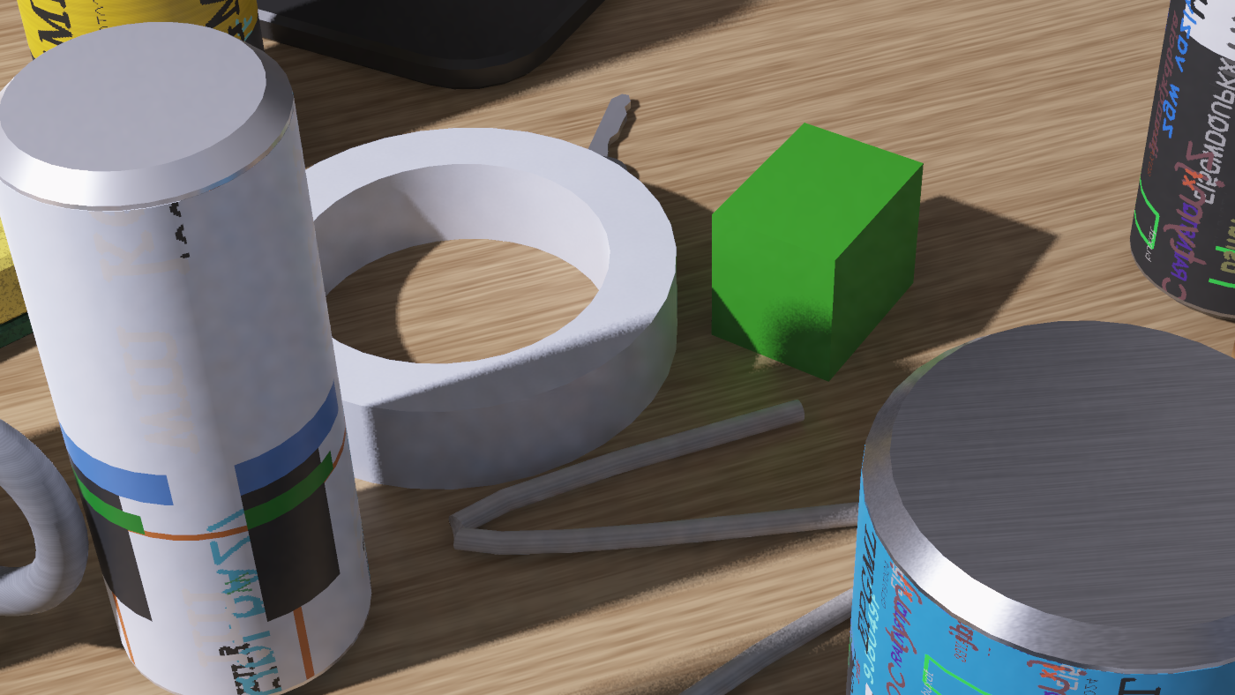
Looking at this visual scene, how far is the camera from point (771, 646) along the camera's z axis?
42.1 centimetres

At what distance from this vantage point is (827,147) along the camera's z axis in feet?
1.632

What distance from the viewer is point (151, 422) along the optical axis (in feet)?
1.196

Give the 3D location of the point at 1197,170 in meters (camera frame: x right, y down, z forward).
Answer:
(0.134, -0.041, 0.477)

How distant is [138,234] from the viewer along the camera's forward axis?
1.105 ft

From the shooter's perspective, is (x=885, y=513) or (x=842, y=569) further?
(x=842, y=569)

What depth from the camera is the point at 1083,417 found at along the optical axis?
1.043 ft

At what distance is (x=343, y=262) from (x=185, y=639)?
0.466 ft

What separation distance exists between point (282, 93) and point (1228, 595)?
0.176m

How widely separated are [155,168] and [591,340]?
0.152 metres

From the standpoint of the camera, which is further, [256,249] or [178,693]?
[178,693]

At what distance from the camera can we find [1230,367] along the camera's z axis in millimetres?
326

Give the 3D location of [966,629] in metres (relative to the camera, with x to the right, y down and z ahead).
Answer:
(0.050, 0.040, 0.294)

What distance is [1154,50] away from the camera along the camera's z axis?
0.591 m

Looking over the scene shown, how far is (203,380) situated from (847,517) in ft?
0.510

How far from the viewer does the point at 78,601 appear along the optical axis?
1.454 ft
